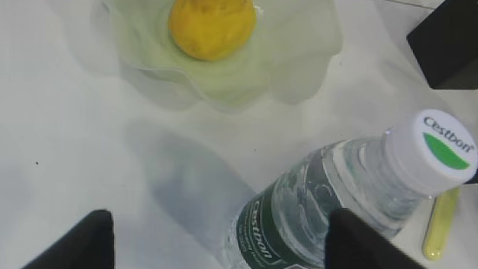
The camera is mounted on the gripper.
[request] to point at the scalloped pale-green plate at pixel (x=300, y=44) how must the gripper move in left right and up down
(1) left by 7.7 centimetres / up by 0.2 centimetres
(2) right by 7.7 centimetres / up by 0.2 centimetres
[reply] (2)
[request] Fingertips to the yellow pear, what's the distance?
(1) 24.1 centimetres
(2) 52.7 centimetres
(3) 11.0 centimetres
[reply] (1)
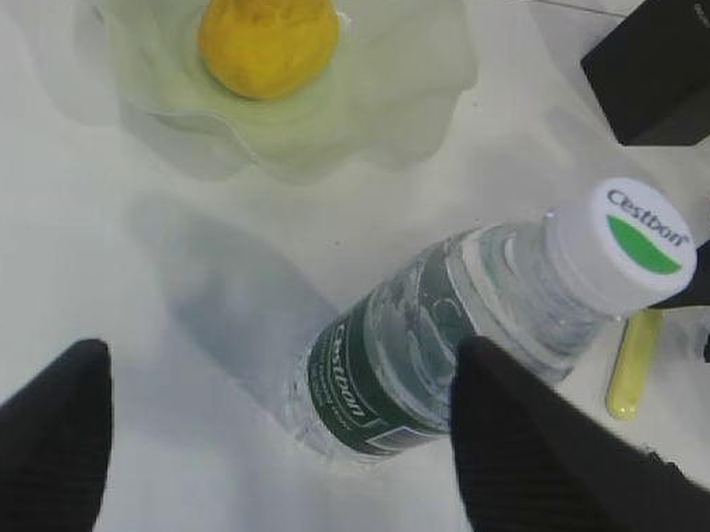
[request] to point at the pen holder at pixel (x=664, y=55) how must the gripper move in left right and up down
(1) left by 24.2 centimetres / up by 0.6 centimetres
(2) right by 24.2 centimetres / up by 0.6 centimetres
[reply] (2)
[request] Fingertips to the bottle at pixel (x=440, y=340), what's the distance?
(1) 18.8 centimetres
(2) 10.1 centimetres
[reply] (2)
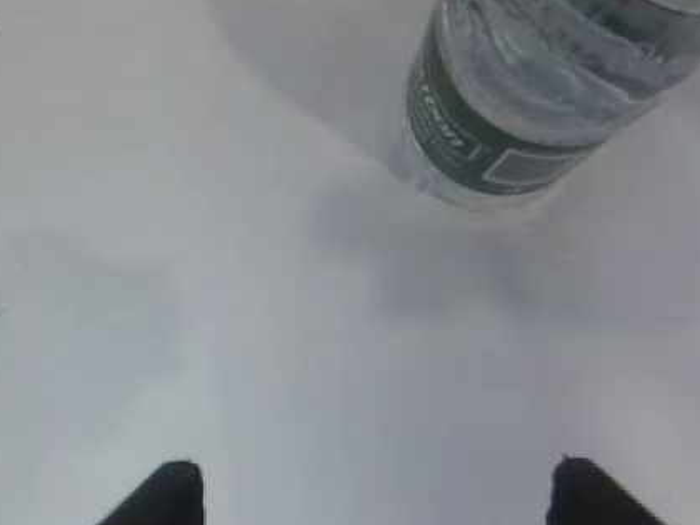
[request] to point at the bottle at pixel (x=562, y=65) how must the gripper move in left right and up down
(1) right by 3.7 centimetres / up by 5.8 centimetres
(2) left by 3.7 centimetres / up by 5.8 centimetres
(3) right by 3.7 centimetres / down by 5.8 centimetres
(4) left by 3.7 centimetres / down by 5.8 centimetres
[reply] (1)
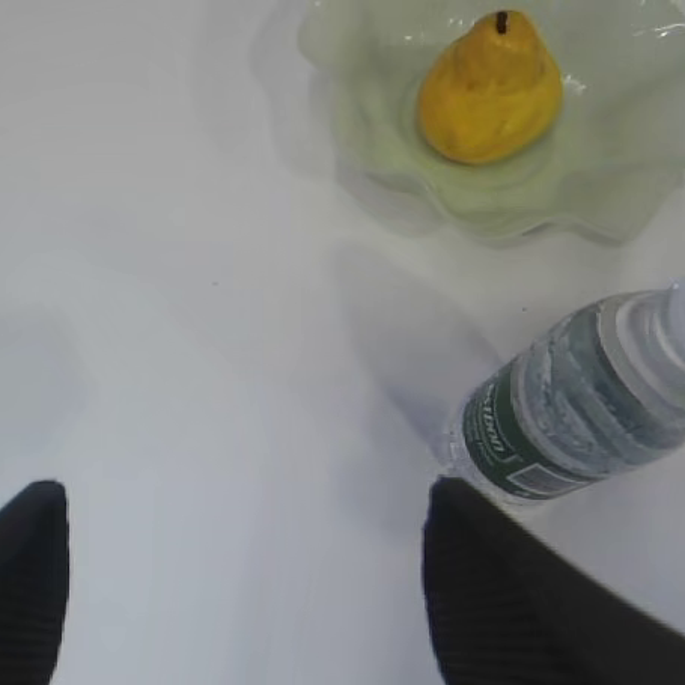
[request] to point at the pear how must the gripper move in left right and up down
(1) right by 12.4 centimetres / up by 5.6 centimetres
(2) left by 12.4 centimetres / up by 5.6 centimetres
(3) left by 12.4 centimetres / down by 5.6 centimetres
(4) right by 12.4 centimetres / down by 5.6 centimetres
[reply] (1)
